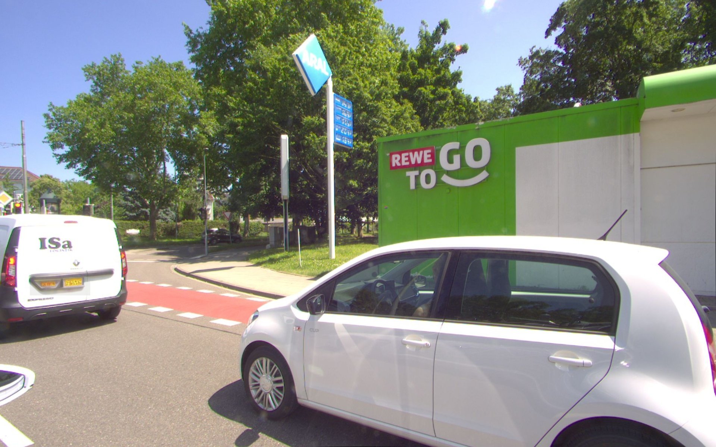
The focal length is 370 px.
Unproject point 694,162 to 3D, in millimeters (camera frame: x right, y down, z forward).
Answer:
(6335, -1238, 6900)

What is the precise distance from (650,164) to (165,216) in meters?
62.6

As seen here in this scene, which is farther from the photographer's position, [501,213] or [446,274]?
[501,213]

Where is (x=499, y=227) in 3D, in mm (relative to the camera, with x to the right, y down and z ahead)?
(3294, -73, 8582)

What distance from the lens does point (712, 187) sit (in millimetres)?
6802

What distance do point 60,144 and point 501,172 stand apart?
41198 millimetres

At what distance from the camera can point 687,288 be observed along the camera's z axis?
5.82 feet

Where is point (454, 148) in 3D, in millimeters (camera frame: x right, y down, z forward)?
(2353, -1929, 9003)

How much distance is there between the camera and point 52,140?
33713 millimetres

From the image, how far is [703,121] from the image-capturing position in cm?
684

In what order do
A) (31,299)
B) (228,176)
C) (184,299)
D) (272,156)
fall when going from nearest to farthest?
1. (31,299)
2. (184,299)
3. (272,156)
4. (228,176)

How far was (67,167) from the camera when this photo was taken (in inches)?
1516

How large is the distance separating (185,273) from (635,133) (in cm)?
1389

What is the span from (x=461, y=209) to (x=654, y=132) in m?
4.01

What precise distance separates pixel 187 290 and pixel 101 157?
105ft

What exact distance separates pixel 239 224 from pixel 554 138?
63406 millimetres

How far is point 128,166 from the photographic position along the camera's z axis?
42164 mm

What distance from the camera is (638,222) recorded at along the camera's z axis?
283 inches

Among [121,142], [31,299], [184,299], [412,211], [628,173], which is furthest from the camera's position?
[121,142]

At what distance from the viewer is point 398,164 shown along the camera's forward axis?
984 centimetres

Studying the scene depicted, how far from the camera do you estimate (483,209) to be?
8760 millimetres

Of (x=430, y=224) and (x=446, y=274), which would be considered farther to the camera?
(x=430, y=224)
